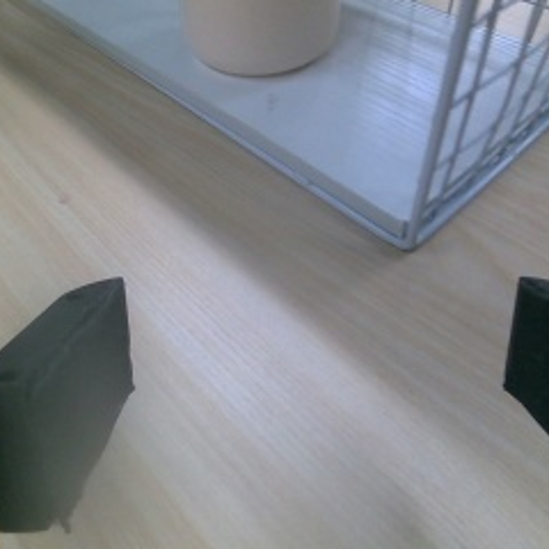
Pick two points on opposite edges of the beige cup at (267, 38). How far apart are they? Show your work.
Real size ≈ 7.7 cm
Edges: (188, 38), (335, 38)
Size in pixels = 335 − 188 = 147 px
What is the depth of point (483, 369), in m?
0.17
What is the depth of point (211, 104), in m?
0.25
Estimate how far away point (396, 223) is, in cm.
19.4
